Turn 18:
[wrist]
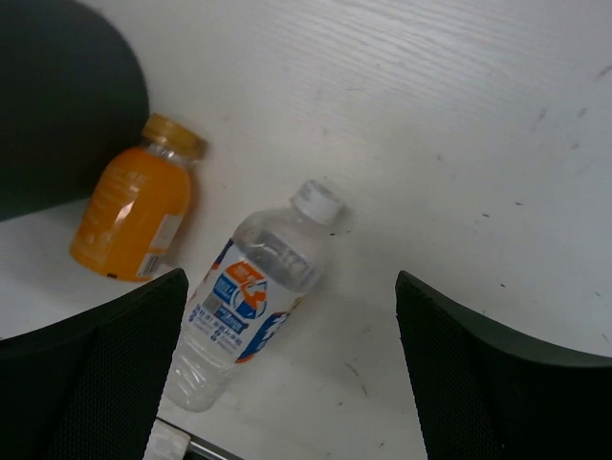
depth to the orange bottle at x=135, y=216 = 25.3 cm
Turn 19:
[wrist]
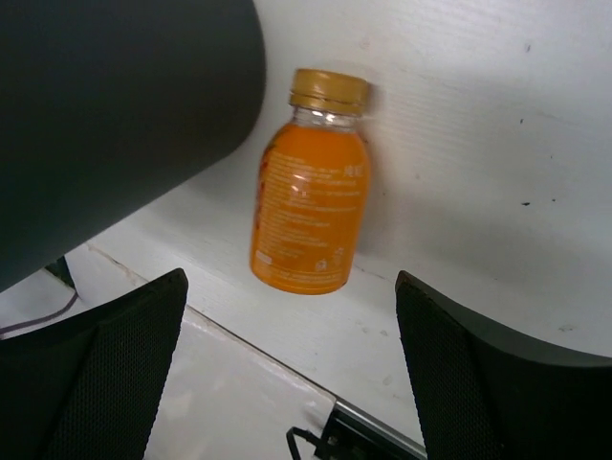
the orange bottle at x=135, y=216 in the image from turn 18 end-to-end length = 11.7 cm
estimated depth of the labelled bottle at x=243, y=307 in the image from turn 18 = 24.8 cm
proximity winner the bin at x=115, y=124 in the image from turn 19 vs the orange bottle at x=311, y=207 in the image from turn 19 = The bin
